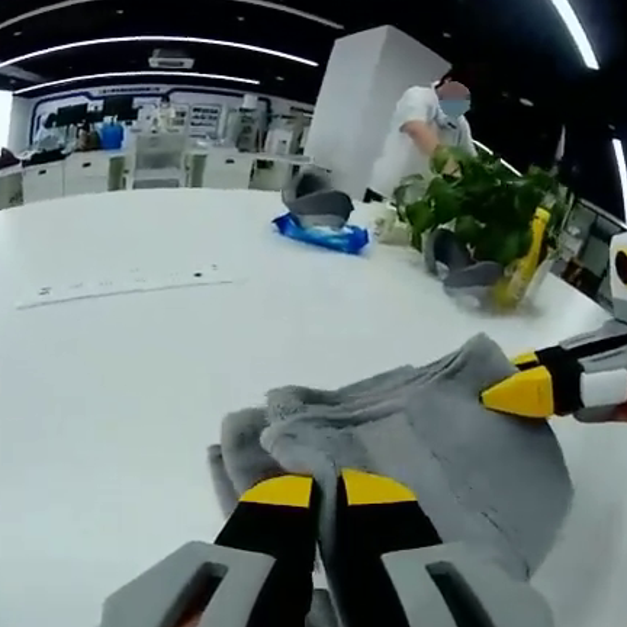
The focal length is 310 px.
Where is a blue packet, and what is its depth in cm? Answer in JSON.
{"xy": [347, 238], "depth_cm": 53.7}
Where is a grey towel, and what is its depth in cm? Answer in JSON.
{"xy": [486, 472], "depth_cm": 13.1}
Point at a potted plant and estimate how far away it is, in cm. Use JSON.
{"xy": [505, 216], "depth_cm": 48.1}
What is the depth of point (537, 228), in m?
0.474
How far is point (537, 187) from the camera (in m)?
0.468
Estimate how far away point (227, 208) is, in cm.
63.1
